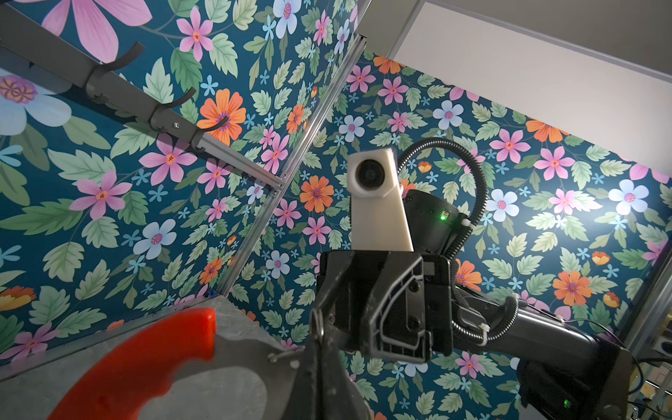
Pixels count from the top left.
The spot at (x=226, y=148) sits 47.0cm from the camera.
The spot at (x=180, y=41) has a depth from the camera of 32.9cm.
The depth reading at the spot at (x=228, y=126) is 48.6cm.
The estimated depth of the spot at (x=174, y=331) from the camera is 9.4cm.
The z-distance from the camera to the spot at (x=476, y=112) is 76.2cm.
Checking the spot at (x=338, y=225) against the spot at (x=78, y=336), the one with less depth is the spot at (x=78, y=336).
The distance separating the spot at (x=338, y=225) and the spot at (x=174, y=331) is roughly 69.5cm.
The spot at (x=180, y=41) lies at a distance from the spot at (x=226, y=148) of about 18.0cm.
